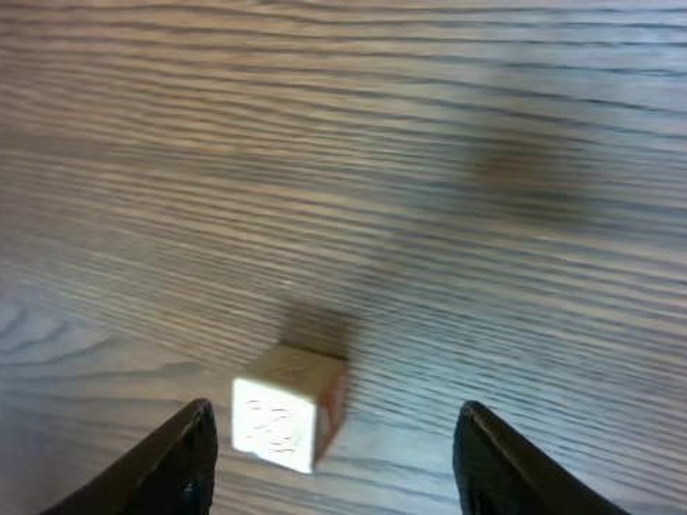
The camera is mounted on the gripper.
Query: What's the distance from my viewpoint to the spot at column 671, row 252?
Result: roughly 129 millimetres
Query: Give the depth of the spot at column 679, row 32 relative to the camera.
Result: roughly 118 millimetres
Query: 100 millimetres: is the spot at column 518, row 494 farther than that from the camera?
Result: no
Query: How far back from the lens is the spot at column 530, row 47?
Result: roughly 130 millimetres
Query: Guess how far the spot at column 422, row 149 is from the lens.
Result: roughly 147 millimetres
Query: Judge whether the spot at column 441, row 457 lies more than 100 millimetres away from the camera.
Result: yes
Query: How much distance separates the camera from the spot at column 407, row 266?
Result: roughly 157 millimetres
